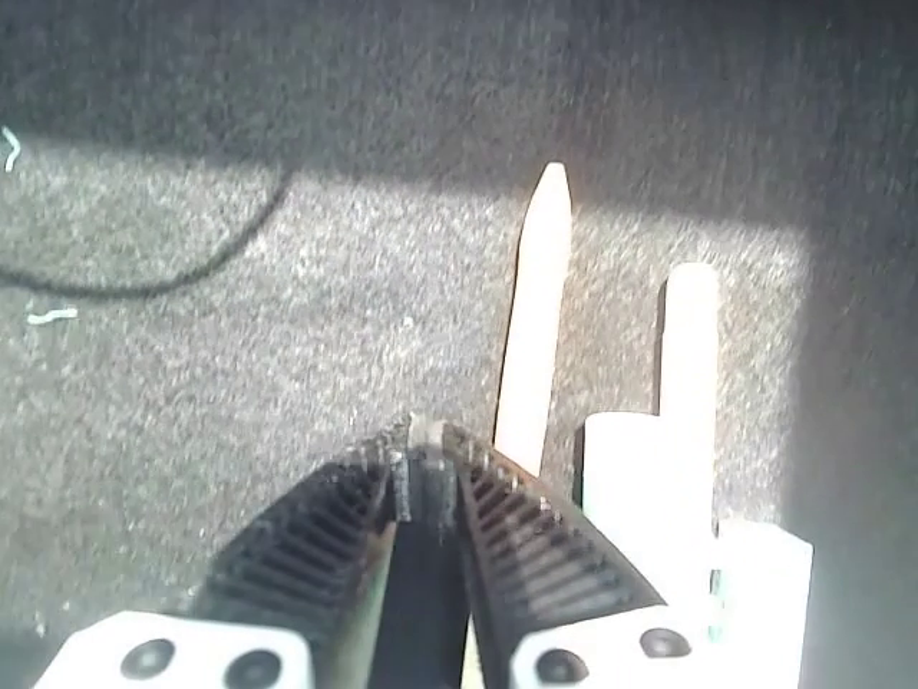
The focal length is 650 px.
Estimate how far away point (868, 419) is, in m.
0.170
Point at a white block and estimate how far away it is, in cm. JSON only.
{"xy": [644, 481], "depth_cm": 16.4}
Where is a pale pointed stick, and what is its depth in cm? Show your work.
Position in the image: (531, 329)
Edges: (511, 313), (558, 320)
Size in pixels = sqrt((558 - 511)^2 + (320 - 313)^2) = 48 px
True size: about 1.2 cm
Distance = focal length * true size / size in pixels = 650 * 1.2 / 48 = 16.2 cm
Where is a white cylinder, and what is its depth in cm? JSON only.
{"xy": [690, 345], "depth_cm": 16.6}
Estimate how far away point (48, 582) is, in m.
0.153
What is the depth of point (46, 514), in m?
0.153
